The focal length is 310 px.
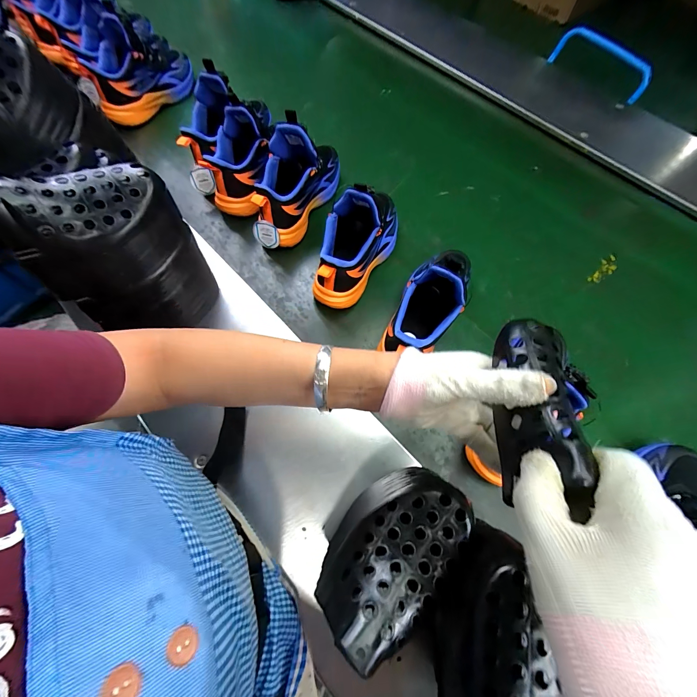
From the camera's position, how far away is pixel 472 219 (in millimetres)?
638

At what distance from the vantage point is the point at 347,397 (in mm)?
264

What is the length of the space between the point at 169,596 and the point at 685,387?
1289 mm

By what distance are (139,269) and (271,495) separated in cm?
32.1

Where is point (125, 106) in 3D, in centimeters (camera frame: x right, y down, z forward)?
(-48.6, -52.7, 67.7)

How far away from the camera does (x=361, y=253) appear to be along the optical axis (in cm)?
47.5

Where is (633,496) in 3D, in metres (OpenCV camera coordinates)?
(0.134, 0.070, 0.145)

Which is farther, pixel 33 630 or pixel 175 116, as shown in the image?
pixel 175 116

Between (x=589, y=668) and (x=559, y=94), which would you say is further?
(x=559, y=94)

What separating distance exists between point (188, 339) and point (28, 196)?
0.674ft

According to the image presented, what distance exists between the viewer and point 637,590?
0.122 metres

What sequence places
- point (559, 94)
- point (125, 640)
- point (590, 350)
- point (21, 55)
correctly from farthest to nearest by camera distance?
point (559, 94) → point (590, 350) → point (21, 55) → point (125, 640)

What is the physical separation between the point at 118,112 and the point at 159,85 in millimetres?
117

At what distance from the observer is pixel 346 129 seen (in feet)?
2.771

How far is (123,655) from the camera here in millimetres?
154

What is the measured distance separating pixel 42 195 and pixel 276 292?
296 mm

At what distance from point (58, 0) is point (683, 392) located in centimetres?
189.7

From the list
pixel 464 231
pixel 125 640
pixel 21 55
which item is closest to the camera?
pixel 125 640

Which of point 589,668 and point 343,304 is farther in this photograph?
point 343,304

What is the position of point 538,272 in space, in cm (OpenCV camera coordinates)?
(36.5, -14.6, 59.4)

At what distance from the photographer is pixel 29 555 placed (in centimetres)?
14.1

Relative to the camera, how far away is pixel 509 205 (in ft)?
2.147

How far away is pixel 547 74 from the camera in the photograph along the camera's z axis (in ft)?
4.011
